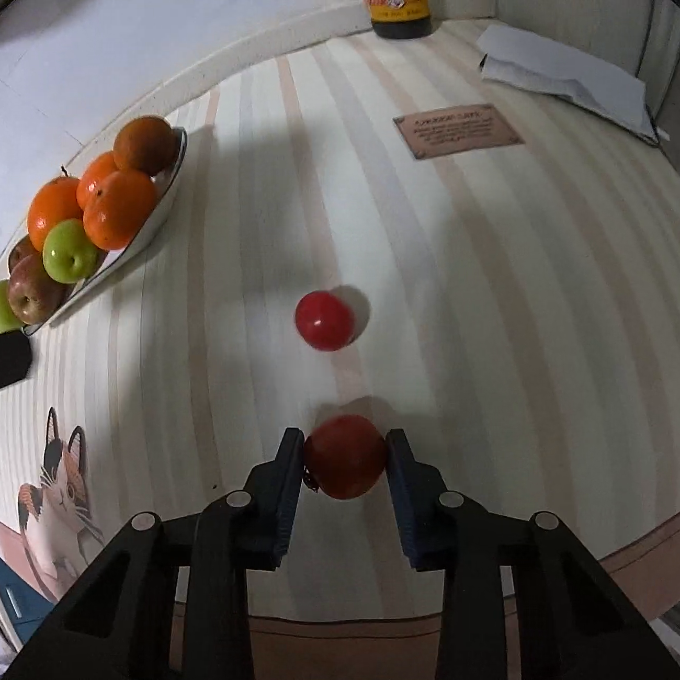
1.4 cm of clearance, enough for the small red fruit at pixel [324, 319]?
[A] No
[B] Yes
A
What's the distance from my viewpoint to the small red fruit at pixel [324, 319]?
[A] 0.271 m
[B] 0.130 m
B
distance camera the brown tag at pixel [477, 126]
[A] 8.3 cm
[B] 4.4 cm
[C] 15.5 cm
C
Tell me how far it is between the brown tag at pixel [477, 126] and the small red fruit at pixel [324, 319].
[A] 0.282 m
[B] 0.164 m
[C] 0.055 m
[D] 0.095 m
B
